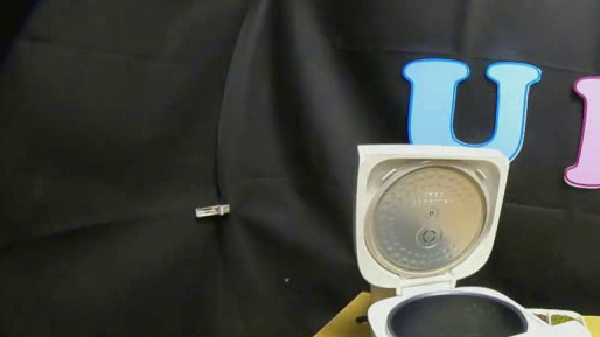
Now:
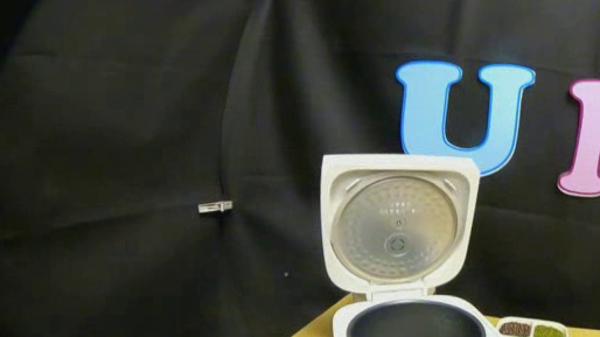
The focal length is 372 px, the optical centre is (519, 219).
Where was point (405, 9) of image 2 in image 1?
[410, 8]
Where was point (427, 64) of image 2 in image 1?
[434, 62]
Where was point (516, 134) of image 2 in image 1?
[523, 130]
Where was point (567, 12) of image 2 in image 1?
[569, 12]
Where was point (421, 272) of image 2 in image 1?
[450, 264]
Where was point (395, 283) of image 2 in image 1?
[424, 276]
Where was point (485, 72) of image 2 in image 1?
[492, 70]
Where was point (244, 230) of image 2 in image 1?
[243, 234]
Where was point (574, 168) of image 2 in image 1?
[580, 161]
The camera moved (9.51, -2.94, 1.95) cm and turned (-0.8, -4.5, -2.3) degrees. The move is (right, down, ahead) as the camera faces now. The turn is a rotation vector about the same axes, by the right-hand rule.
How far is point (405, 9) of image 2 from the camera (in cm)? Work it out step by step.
Same point in image 1: (410, 8)
Lens distortion: too large to triangulate
Depth by eye ~ 77.0 cm
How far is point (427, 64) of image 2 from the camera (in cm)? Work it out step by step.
Same point in image 1: (434, 62)
Lens distortion: too large to triangulate
Depth by eye ~ 80.5 cm
